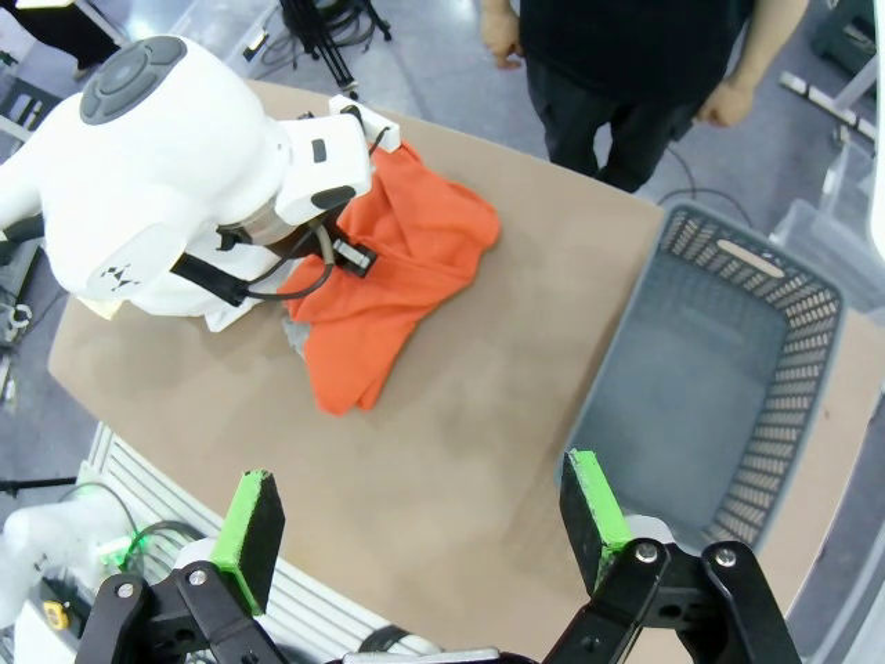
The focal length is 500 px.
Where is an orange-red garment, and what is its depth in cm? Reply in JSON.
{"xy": [389, 270], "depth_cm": 52.6}
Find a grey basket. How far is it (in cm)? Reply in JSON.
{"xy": [719, 389], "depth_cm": 52.1}
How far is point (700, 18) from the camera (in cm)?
47.8
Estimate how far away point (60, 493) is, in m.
1.676
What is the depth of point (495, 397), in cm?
56.6
